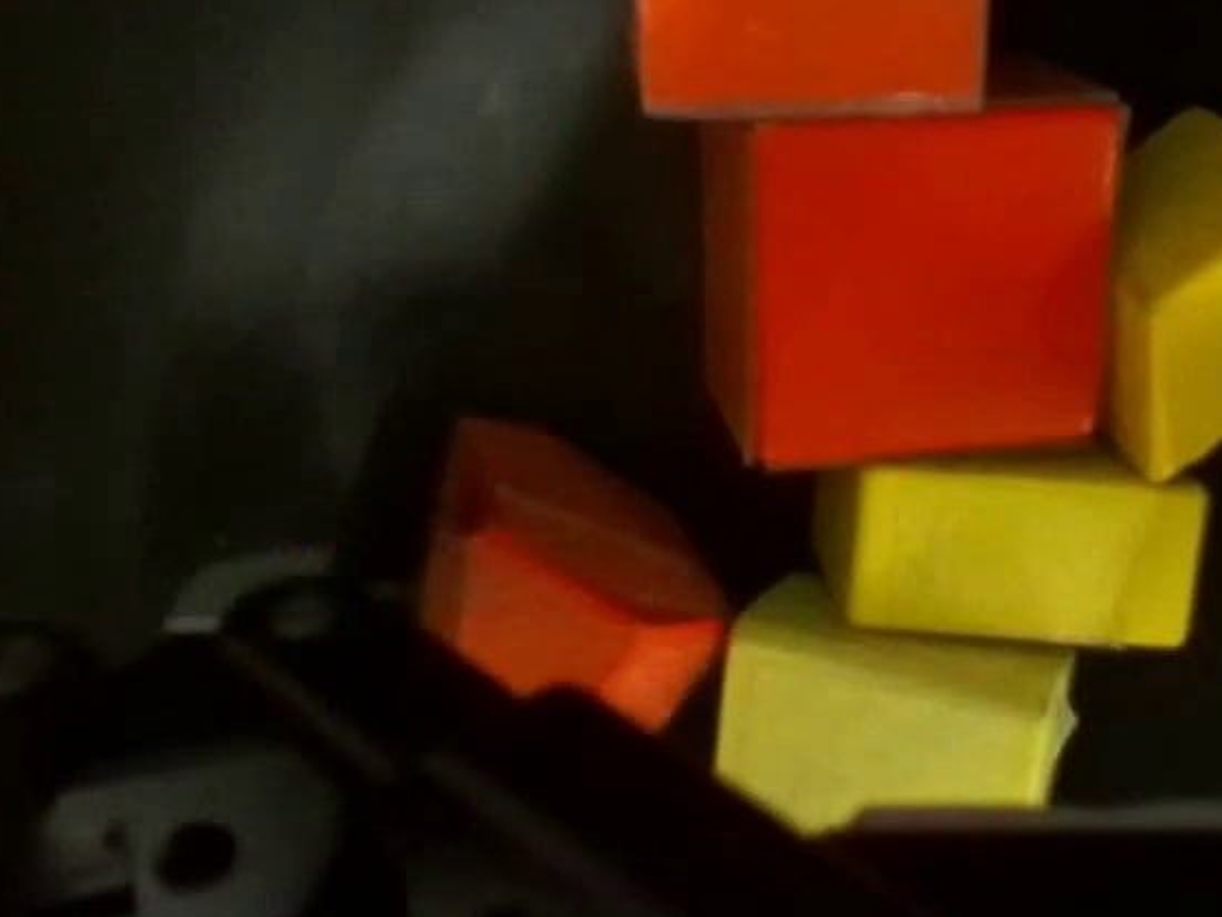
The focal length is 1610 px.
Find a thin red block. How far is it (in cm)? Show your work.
Position in the image: (814, 27)
Endpoints: (631, 17), (987, 8)
Size in the image = √((987 - 631)² + (17 - 8)²) = 356 px
Physical size ≈ 3.2 cm
Distance from the camera = focal length · physical size / size in the image = 1610 · 3.2 / 356 = 14.5 cm
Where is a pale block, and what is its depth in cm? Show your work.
Position in the image: (893, 711)
Endpoints: (722, 678), (1051, 775)
Size in the image = √((1051 - 722)² + (775 - 678)²) = 343 px
Physical size ≈ 3.4 cm
Distance from the camera = focal length · physical size / size in the image = 1610 · 3.4 / 343 = 16.0 cm
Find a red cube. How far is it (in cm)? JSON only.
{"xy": [937, 289], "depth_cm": 15.5}
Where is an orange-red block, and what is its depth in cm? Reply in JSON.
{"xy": [574, 599], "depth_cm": 15.9}
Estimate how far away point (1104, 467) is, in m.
0.164
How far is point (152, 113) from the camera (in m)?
0.155
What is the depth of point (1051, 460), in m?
0.165
